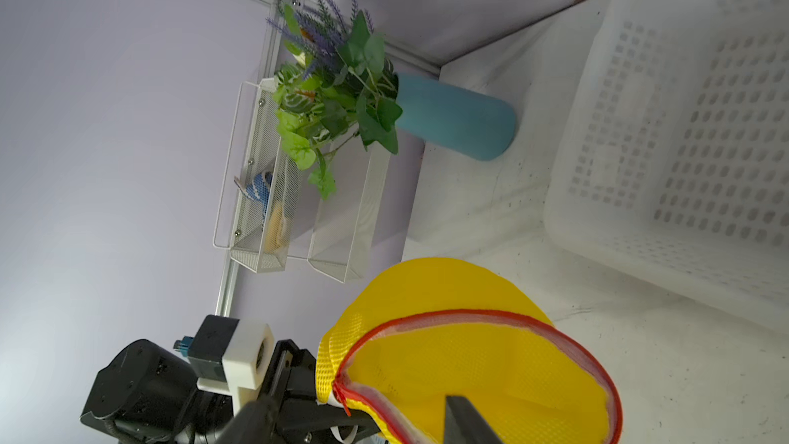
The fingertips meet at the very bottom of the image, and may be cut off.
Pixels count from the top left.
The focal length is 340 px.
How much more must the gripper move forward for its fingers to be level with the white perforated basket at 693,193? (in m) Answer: 0.248 metres.
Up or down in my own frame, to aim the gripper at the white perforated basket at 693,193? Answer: Down.
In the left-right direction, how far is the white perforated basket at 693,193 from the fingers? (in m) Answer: 0.332 metres right.
